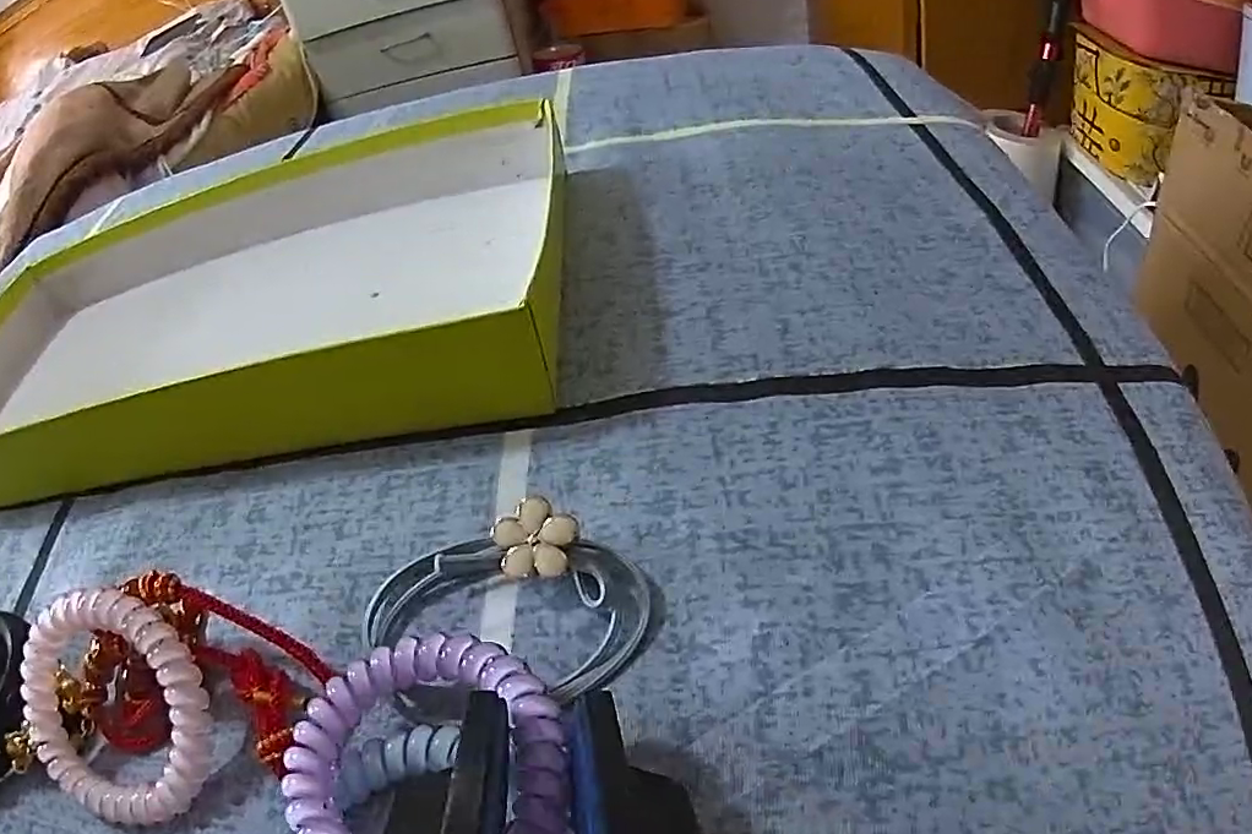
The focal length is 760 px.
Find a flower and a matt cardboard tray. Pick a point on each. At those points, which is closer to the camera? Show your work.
Flower: pixel (533, 537), depth ~ 14.8 cm
Matt cardboard tray: pixel (369, 288), depth ~ 24.6 cm
Comparison: 14.8 < 24.6
Answer: flower
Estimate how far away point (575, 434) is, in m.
0.18
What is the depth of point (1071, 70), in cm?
67.0
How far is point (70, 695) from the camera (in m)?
0.15
